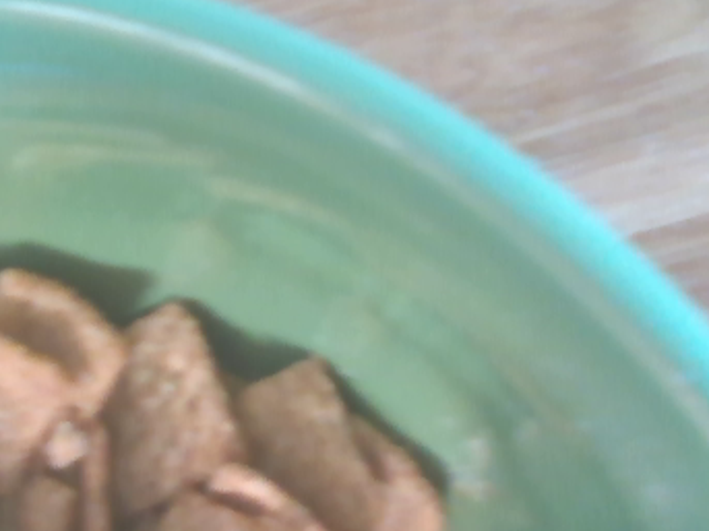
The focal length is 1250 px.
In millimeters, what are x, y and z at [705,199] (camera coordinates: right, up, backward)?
(42, 8, -152)

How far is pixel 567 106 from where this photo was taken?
0.503 ft

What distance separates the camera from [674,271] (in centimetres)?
15.3

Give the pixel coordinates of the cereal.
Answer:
(96, 492)

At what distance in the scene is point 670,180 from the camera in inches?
6.01

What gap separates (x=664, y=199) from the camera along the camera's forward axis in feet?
0.50

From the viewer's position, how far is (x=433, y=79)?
155 millimetres

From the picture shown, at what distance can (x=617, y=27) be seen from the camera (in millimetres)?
152

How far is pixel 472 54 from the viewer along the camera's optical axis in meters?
0.15

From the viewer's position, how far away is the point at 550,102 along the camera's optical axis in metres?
0.15
